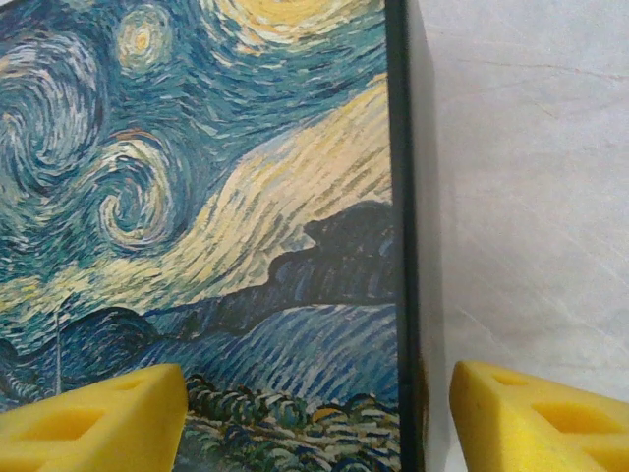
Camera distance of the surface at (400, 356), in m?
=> Somewhere near 0.074 meters.
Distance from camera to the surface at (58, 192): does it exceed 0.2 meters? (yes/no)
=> No.
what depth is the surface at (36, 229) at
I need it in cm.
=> Somewhere near 12.2 centimeters.
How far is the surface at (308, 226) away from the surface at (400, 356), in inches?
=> I'd say 1.3 inches.
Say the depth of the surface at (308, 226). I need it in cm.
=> Somewhere near 8.3 centimeters.
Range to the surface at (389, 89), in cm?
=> Its depth is about 7.8 centimeters.
